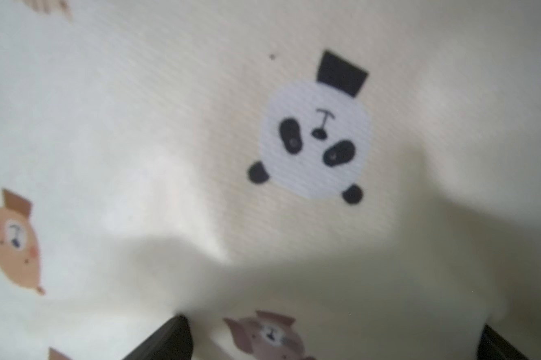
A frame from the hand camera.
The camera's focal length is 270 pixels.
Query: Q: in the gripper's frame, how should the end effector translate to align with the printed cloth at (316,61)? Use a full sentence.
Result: Getting the TCP in line with the printed cloth at (316,61) takes 0.0 inches right and 3.2 inches up.
